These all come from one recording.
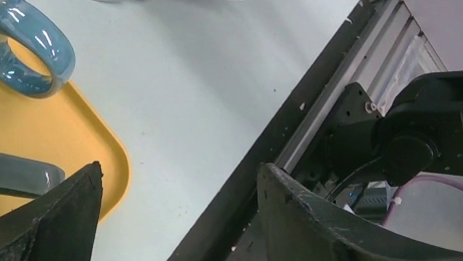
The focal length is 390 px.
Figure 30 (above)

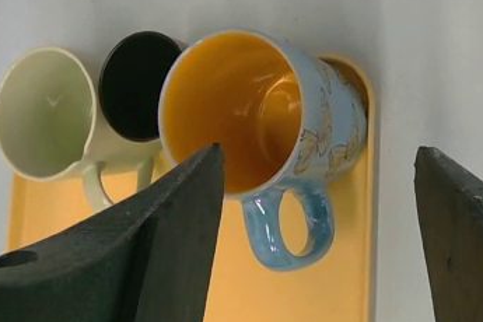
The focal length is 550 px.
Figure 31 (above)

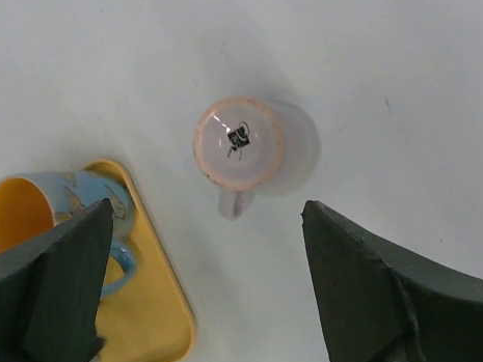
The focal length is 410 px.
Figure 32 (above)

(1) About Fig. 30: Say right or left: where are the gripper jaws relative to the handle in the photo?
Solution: right
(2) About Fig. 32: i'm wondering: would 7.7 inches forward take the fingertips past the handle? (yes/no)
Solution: yes
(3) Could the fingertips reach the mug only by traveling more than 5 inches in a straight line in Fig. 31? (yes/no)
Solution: yes
